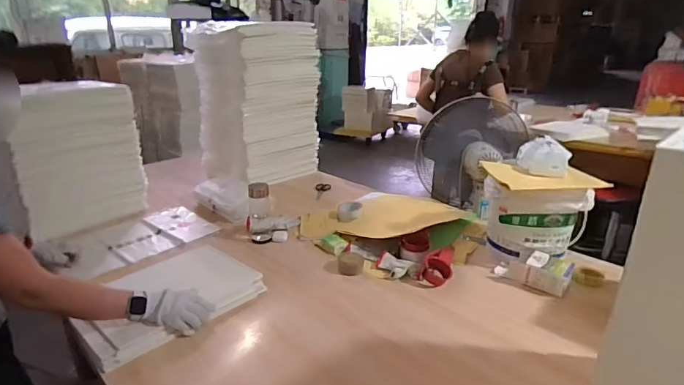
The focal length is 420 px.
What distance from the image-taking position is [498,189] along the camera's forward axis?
46.37 inches

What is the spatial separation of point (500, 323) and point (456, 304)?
117 mm

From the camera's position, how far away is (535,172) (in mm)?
1160

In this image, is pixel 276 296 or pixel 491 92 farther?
pixel 491 92

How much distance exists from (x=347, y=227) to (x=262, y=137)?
57.3 centimetres

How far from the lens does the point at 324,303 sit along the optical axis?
3.323ft

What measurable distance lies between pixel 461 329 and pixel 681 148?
0.554 metres

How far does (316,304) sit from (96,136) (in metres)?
0.897

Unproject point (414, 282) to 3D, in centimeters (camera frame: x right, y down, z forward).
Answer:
(19.3, 24.2, 113.1)

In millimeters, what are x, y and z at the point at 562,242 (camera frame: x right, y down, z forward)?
(599, 137, 1169)

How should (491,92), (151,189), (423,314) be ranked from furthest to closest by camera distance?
(491,92) > (151,189) > (423,314)

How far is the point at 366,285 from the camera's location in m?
1.088

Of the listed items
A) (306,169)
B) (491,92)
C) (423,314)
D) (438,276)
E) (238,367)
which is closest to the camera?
(238,367)

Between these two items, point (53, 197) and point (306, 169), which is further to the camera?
point (306, 169)

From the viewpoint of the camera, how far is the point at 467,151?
1535 millimetres

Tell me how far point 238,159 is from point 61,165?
0.608m

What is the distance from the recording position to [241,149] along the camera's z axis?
1.634 m

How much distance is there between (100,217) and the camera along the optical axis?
4.301ft

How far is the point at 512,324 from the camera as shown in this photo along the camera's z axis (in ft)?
3.091

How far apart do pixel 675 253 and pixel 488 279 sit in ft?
1.832

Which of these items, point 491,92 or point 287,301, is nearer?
point 287,301

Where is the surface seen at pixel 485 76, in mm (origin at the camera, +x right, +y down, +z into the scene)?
(813, -660, 2430)

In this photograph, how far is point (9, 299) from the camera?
0.876 meters
